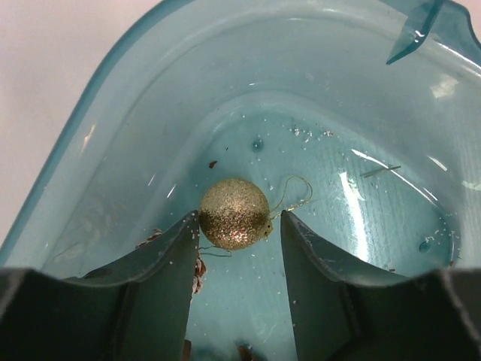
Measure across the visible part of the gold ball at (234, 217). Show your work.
Physical span ≈ 3.6 cm
Edges: (215, 246), (256, 186)
Apparent span = √((256 - 215)² + (246 - 186)²) = 73 px
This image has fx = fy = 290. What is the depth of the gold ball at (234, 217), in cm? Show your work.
Distance from the camera = focal length · physical span / apparent span = 290 · 3.6 / 73 = 14.3 cm
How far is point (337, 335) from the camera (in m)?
0.065
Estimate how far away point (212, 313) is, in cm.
18.7
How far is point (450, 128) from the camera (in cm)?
12.4
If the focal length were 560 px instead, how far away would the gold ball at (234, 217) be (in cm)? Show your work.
Distance from the camera = focal length · physical span / apparent span = 560 · 3.6 / 73 = 27.6 cm
